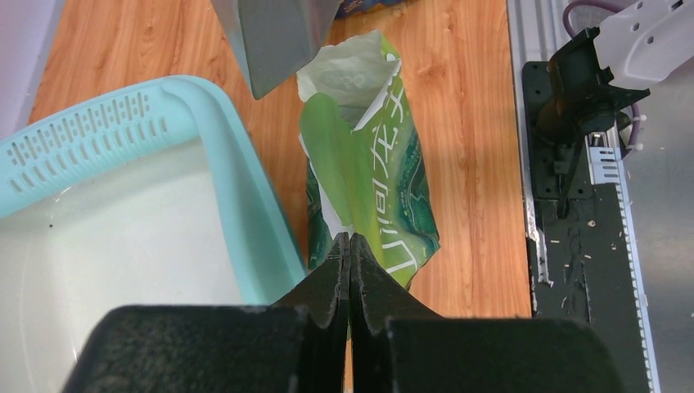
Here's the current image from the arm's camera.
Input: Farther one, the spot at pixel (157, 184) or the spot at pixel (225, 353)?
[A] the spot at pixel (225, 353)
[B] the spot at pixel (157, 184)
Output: [B] the spot at pixel (157, 184)
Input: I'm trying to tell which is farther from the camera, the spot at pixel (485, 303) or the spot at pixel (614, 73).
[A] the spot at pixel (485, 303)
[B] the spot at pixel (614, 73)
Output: [A] the spot at pixel (485, 303)
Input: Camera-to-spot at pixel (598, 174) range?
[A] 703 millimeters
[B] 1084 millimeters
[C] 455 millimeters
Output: [C] 455 millimeters
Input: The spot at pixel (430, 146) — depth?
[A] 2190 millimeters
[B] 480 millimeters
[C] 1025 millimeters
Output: [B] 480 millimeters
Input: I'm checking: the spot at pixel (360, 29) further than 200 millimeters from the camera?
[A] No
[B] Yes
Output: [B] Yes
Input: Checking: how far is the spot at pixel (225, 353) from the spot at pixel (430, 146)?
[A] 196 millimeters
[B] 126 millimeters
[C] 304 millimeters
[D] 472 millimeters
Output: [D] 472 millimeters
